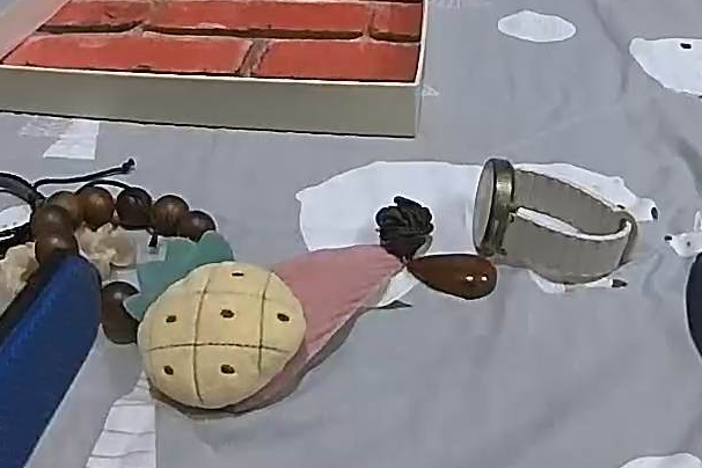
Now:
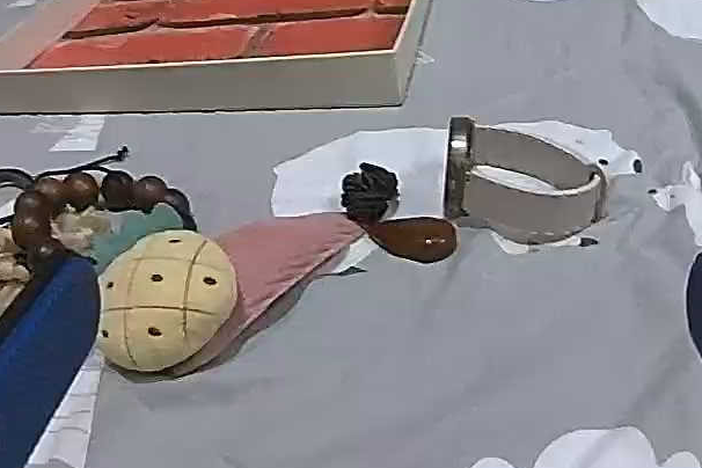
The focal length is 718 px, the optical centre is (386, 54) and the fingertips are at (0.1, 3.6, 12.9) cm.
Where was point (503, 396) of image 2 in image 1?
[568, 430]
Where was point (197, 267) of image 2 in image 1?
[268, 303]
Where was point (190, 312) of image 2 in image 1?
[265, 349]
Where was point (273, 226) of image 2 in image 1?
[319, 259]
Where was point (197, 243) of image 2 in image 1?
[262, 278]
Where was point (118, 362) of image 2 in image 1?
[179, 398]
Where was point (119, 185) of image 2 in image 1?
[138, 203]
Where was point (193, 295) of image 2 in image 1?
[268, 332]
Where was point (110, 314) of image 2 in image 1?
[176, 350]
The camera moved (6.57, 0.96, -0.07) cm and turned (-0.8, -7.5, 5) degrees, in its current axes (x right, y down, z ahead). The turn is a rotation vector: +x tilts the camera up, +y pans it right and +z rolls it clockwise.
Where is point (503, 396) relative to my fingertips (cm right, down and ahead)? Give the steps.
Same point in image 1: (568, 430)
Lens distortion: too large to triangulate
Depth ≈ 21.6 cm
Right of the camera ≈ 3.9 cm
Down from the camera ≈ 11.3 cm
From the fingertips = (right, down, depth) − fingertips = (3.9, 11.3, 21.6) − (0.1, 3.6, 12.9) = (3.8, 7.7, 8.7) cm
Would the fingertips close on that exact spot? no
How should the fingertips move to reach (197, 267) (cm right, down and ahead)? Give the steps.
Same point in image 1: (268, 303)
Lens distortion: noticeable, but triangulation still works here
With the camera's turn undone = (268, 303) rotated by (0.8, 7.5, -5) degrees = (385, 294)
Shift in x = 385 − 197 = 188 px
Pixels from centre = 385 − 386 = -1 px
Depth = (focal length × move right − pixels from centre × move ahead) / shift = (718 × 6.57 − (-1) × (-0.07)) / 188 = (4717.26 − 0.07) / 188 = 4717.19 / 188 = 25.1 cm
Right of the camera ≈ -7.0 cm
Down from the camera ≈ 7.9 cm
From the fingertips = (right, down, depth) − fingertips = (-7.0, 7.9, 25.1) − (0.1, 3.6, 12.9) = (-7.1, 4.3, 12.2) cm
Would the fingertips close on that exact spot? no
